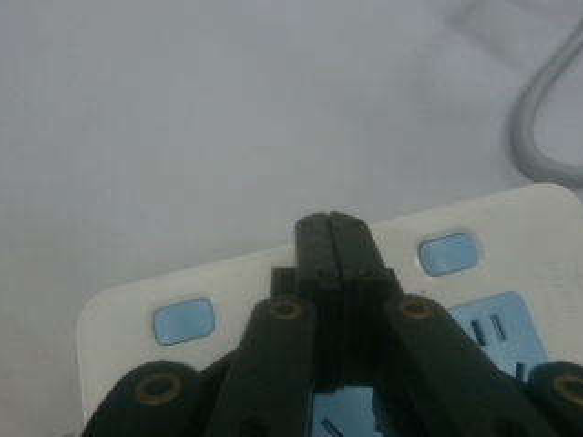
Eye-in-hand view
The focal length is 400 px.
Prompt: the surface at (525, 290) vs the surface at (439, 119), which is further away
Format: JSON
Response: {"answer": "surface at (439, 119)"}

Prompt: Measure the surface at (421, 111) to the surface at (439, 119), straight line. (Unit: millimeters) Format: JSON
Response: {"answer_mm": 8}

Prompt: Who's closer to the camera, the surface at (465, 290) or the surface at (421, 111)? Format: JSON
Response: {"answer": "surface at (465, 290)"}

